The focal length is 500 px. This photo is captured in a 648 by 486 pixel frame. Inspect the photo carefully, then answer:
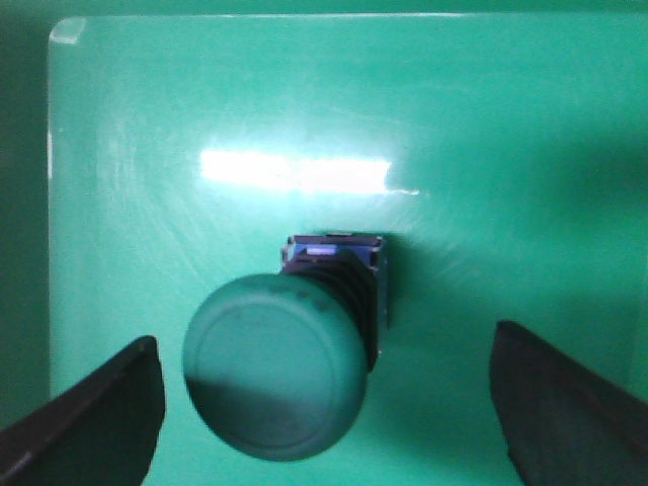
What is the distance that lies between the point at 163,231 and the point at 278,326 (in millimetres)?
114

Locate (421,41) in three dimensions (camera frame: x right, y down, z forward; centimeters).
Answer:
(3.3, -6.2, 16.4)

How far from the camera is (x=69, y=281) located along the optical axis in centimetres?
20.1

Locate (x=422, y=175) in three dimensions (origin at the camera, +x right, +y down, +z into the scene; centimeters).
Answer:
(3.4, -1.9, 16.8)

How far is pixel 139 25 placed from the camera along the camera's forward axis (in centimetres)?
18.8

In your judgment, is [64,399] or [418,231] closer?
[64,399]

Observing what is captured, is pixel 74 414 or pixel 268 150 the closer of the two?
pixel 74 414

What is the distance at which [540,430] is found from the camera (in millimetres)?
95

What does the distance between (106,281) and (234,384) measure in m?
0.124

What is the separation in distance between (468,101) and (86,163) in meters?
0.144

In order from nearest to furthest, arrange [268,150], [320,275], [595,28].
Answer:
1. [320,275]
2. [595,28]
3. [268,150]

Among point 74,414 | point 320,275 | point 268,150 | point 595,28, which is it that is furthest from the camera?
point 268,150

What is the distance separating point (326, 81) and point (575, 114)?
0.080 m

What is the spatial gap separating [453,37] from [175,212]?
0.116 metres

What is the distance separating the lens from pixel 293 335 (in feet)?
0.302

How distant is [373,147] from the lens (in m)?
0.171

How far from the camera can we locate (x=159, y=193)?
191 millimetres

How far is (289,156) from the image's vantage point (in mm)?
178

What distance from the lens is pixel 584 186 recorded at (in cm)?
15.6

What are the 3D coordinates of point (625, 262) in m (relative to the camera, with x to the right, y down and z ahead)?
(0.094, 0.010, 0.155)

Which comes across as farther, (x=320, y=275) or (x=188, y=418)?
(x=188, y=418)

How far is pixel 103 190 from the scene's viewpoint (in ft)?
0.643
